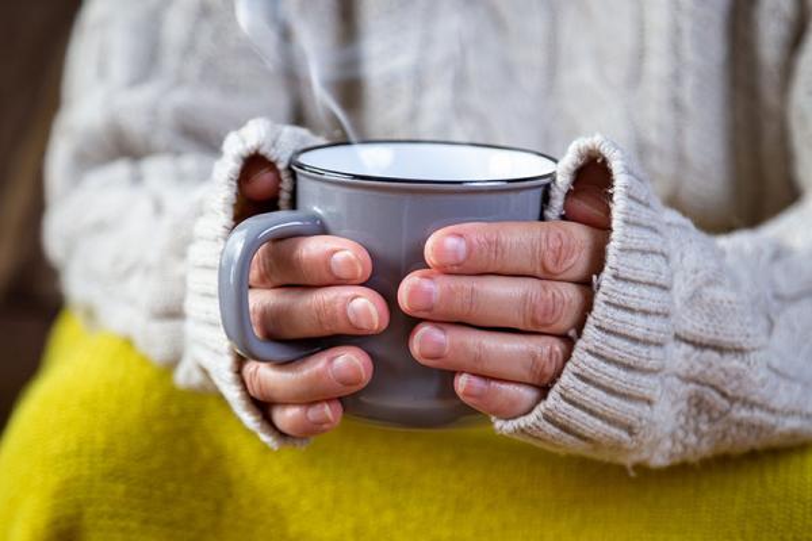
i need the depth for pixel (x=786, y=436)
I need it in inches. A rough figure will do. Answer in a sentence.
The camera is separated from pixel (x=786, y=436) by 19 in.

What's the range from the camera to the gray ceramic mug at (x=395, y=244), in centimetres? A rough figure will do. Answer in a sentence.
In this image, the depth of the gray ceramic mug at (x=395, y=244) is roughly 41 cm.

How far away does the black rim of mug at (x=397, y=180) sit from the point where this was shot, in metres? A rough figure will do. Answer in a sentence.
Along the camera's viewing axis, the black rim of mug at (x=397, y=180) is 0.40 m out.

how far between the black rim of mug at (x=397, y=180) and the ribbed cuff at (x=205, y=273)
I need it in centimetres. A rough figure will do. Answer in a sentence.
The real-world distance between the black rim of mug at (x=397, y=180) and the ribbed cuff at (x=205, y=273) is approximately 11 cm.

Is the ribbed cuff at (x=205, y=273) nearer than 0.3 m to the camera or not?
No

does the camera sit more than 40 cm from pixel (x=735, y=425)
Yes

